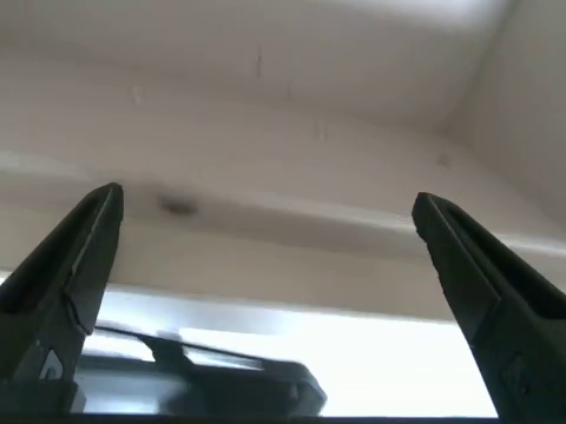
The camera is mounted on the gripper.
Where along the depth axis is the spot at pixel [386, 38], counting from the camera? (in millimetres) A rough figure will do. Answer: 239
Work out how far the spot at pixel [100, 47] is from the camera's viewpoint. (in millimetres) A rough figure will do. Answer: 220
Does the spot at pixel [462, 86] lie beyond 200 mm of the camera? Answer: yes
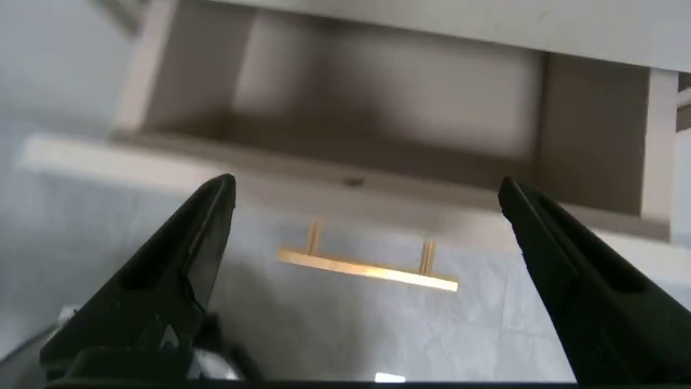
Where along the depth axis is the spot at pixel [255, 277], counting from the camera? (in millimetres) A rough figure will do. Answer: 681
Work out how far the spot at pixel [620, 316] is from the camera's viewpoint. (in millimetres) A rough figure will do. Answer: 72
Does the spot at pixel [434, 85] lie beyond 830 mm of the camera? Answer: no
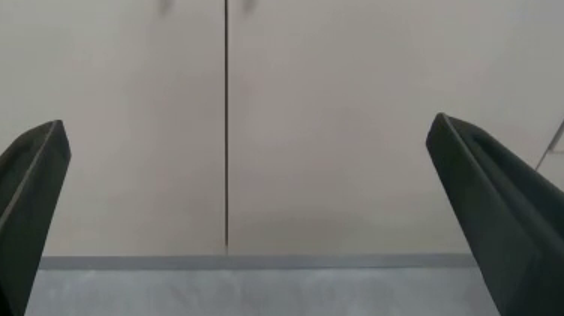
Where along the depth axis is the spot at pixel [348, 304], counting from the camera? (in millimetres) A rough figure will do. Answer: 769
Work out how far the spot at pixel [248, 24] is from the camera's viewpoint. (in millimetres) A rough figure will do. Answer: 447
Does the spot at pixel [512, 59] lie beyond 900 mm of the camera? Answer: no
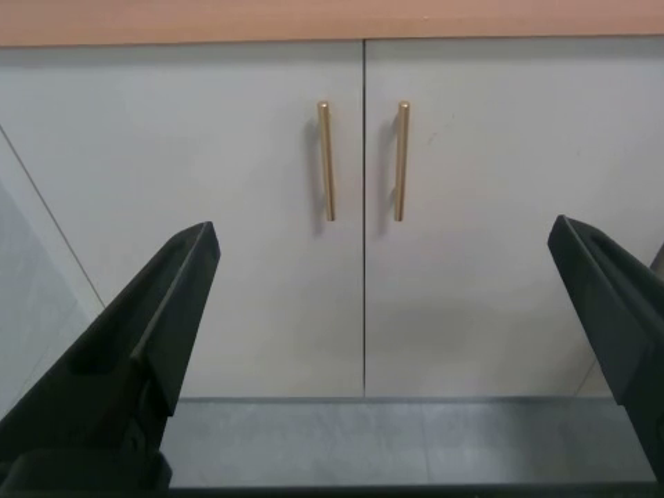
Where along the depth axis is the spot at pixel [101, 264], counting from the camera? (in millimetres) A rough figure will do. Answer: 629
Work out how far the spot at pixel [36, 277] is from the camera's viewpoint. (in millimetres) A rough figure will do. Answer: 590
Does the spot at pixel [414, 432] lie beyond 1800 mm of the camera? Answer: no
